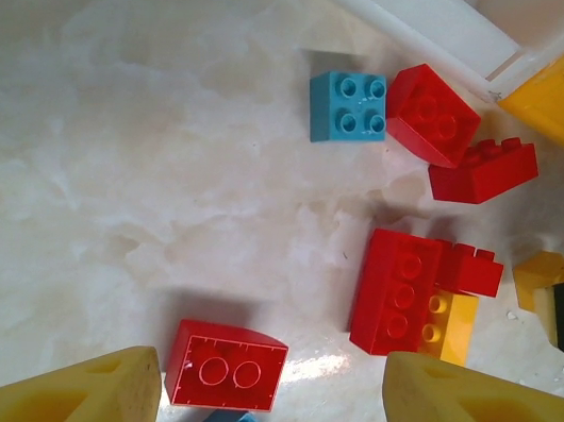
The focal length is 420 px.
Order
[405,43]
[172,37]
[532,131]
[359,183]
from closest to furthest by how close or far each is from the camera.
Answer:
[172,37] → [405,43] → [359,183] → [532,131]

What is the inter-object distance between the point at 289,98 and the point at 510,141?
0.412 feet

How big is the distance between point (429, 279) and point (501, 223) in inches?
3.47

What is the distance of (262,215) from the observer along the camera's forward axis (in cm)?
20.6

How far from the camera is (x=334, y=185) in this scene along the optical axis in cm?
22.1

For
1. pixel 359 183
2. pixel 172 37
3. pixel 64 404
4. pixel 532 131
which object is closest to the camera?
pixel 64 404

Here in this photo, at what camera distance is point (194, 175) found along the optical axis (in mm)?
190

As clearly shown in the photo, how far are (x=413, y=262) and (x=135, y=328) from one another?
0.464 ft

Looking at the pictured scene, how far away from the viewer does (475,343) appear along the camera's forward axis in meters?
0.276

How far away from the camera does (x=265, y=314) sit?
212mm

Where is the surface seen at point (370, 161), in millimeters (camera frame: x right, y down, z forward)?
(48, -27, 228)

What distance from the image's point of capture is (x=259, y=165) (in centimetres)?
20.2

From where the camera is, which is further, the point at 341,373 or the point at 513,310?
the point at 513,310

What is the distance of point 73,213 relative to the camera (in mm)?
171

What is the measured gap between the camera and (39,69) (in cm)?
16.1

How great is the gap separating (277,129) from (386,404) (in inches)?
5.58

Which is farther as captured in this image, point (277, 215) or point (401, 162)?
point (401, 162)

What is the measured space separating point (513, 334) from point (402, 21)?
226 millimetres

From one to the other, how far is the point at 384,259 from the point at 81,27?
6.86 inches

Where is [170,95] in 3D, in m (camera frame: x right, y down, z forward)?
(-0.049, -0.051, 0.183)

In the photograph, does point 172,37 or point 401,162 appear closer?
point 172,37

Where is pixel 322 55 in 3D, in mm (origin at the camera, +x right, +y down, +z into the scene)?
(20, -78, 211)

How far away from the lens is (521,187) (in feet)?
0.916
